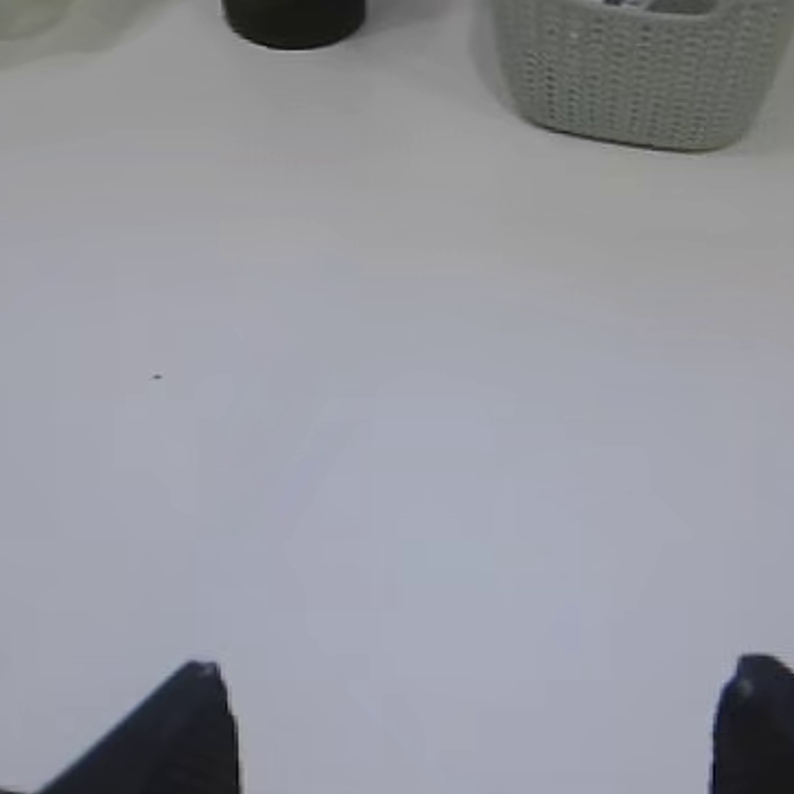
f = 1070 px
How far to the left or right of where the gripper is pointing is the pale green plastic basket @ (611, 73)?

right: 7.4 cm

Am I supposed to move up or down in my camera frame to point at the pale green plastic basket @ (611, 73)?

up

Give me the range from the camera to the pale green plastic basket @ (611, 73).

about 50.3 cm

